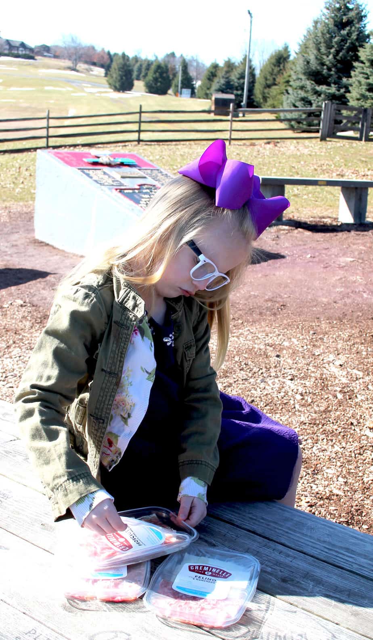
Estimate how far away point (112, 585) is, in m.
1.362
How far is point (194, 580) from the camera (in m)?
1.379
